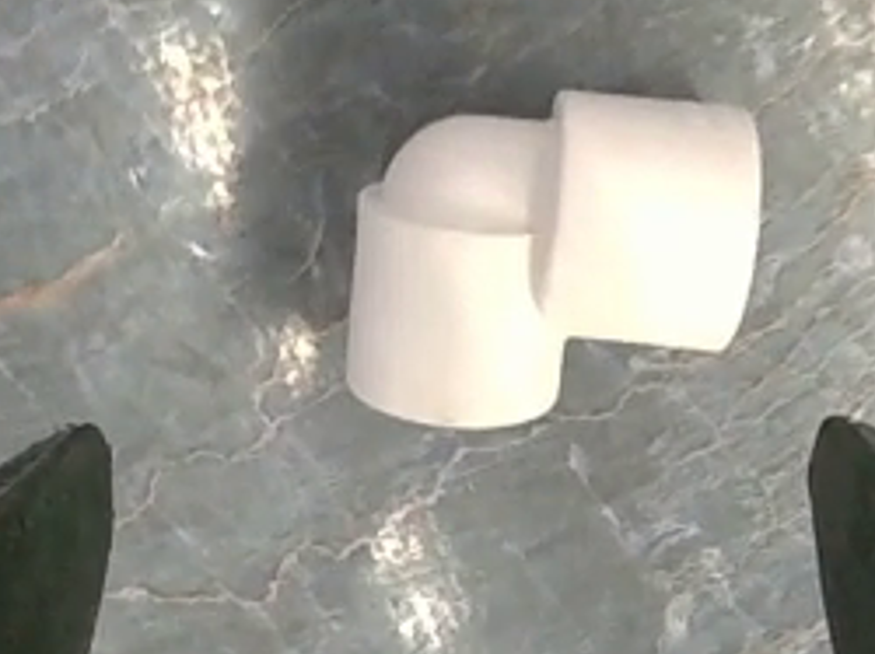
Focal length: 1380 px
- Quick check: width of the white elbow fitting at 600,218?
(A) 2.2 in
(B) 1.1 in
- (A)
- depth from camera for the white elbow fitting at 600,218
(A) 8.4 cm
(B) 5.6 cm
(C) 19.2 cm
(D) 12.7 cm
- (C)
